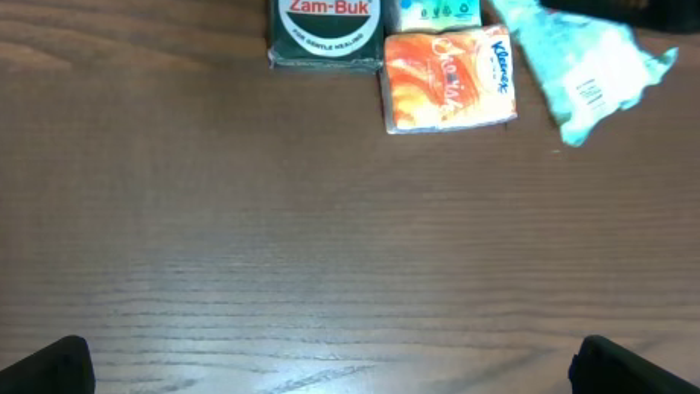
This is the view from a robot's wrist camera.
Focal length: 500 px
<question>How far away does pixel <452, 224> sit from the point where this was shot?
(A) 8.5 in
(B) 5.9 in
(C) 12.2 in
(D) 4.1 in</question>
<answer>C</answer>
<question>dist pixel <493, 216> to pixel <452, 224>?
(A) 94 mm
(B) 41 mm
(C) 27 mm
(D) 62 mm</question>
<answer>C</answer>
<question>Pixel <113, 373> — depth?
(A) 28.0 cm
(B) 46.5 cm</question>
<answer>A</answer>
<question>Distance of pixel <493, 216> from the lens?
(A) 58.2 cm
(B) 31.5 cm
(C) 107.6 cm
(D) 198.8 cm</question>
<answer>B</answer>
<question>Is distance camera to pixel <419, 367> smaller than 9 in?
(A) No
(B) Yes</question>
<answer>A</answer>
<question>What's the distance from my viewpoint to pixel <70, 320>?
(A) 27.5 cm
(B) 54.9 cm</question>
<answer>A</answer>
